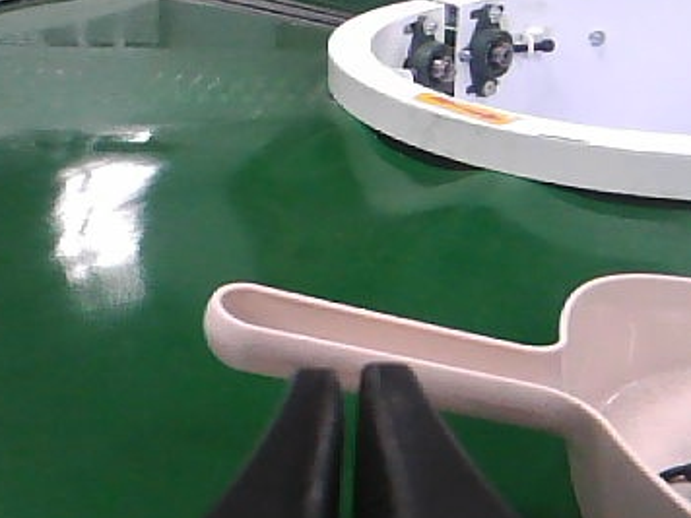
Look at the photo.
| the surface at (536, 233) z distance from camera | 575 mm |
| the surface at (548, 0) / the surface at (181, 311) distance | 770 mm |
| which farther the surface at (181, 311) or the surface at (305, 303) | The surface at (181, 311) |
